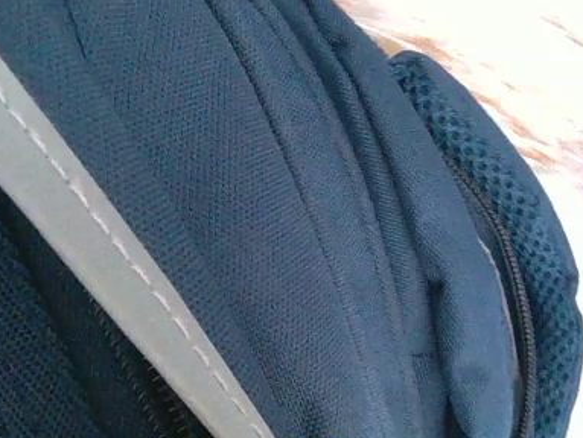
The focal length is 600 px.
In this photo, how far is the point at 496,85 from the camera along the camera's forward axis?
23.4cm

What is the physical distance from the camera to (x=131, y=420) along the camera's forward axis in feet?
0.299

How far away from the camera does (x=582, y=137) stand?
0.833 feet

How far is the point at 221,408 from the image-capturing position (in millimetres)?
68

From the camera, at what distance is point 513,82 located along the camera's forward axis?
0.238 metres

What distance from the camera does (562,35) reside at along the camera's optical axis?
24.6 cm

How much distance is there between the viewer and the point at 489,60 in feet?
0.762

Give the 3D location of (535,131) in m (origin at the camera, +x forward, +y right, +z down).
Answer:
(0.244, 0.098, -0.035)

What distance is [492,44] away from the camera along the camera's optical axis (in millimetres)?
232

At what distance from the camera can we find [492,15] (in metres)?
0.231
